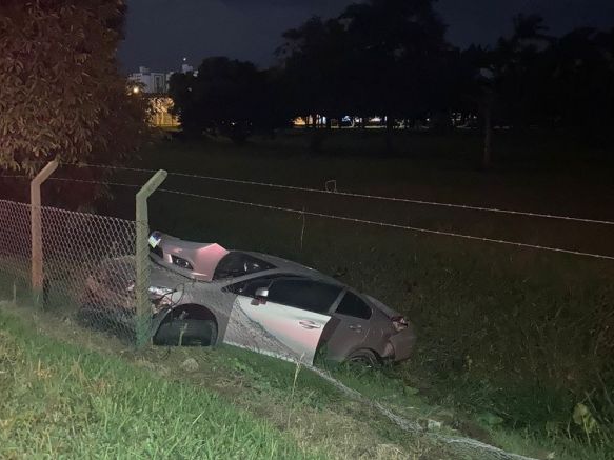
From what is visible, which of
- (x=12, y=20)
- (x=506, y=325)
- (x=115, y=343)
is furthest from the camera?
(x=506, y=325)

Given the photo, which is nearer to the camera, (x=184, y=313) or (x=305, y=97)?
(x=184, y=313)

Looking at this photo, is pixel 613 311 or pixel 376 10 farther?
pixel 376 10

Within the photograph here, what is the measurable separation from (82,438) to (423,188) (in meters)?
19.2

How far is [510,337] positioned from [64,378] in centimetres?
551

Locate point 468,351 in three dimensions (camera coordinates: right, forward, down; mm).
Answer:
(1787, 8859, 1343)

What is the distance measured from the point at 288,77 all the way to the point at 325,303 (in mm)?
40412

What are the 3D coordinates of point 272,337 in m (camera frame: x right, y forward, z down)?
(-0.32, 7.43, 1.00)

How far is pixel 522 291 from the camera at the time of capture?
949 cm

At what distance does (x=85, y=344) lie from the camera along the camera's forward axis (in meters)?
5.45

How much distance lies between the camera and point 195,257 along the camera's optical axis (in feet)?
29.0

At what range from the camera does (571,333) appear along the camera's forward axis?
8.09 meters

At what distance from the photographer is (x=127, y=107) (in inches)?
406

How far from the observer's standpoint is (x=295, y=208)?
18217 mm

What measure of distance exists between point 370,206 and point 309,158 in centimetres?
1903

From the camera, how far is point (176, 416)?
3858 millimetres

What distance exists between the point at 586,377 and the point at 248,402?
4.21m

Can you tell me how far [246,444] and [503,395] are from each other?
15.3 ft

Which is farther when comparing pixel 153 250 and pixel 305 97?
pixel 305 97

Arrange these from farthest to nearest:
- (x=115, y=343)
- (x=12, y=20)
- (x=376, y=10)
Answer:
(x=376, y=10) → (x=12, y=20) → (x=115, y=343)

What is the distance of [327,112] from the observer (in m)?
45.3

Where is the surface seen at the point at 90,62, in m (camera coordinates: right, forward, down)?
(-2.24, 8.23, -1.73)

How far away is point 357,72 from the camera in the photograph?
141ft
